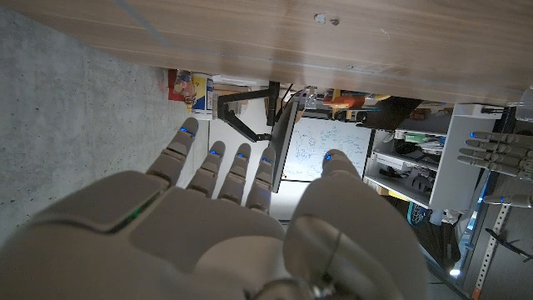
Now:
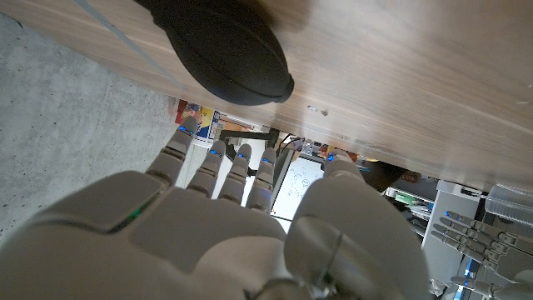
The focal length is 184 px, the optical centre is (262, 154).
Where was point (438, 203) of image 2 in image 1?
[452, 132]
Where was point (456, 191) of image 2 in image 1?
[476, 111]
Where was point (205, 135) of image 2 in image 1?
[202, 107]
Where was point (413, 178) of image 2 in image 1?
[422, 116]
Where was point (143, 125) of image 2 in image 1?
[136, 105]
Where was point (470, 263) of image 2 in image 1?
[486, 187]
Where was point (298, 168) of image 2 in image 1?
[303, 128]
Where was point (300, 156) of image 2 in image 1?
[303, 116]
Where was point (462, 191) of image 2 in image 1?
[483, 110]
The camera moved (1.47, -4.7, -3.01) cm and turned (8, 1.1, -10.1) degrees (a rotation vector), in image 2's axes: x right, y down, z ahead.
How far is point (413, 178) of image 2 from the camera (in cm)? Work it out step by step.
Same point in image 1: (422, 116)
Lens distortion: small
Without the rotation = (422, 116) rotated by (-8, -1.1, 10.1) degrees = (416, 170)
Disparity in y = 170 - 178 = -8 px, too small to triangulate
Depth ≈ 225.6 cm
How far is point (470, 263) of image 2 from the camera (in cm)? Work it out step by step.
Same point in image 1: (486, 187)
Lens distortion: small, but non-square pixels can throw off triangulation
Depth ≈ 171.6 cm
